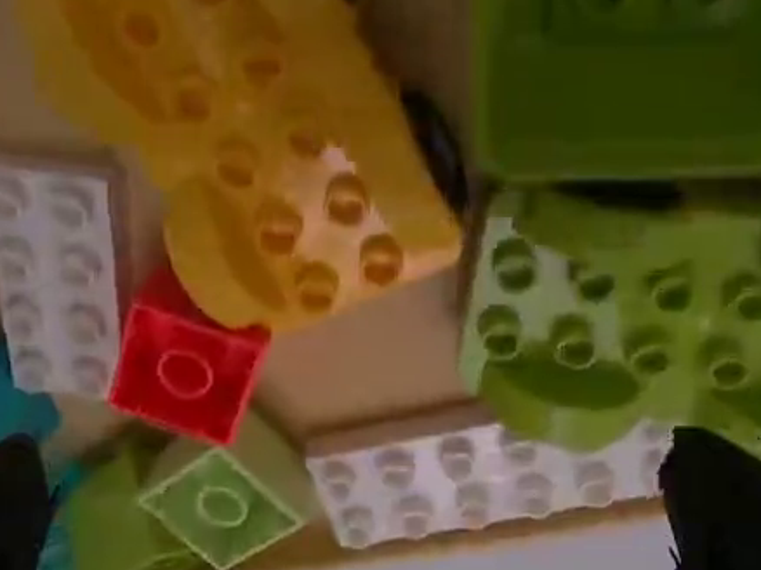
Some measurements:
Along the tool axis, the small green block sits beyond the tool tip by 2.2 inches.
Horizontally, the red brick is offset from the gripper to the left.
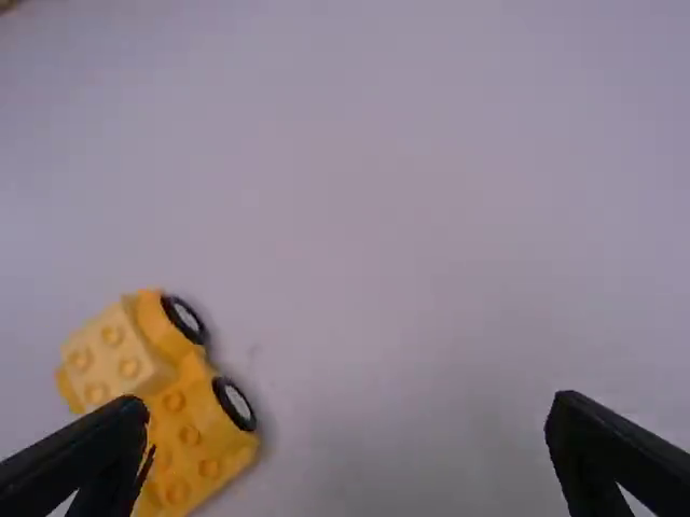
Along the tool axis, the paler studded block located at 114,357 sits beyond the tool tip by 2.6 inches.
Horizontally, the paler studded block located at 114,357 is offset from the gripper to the left.
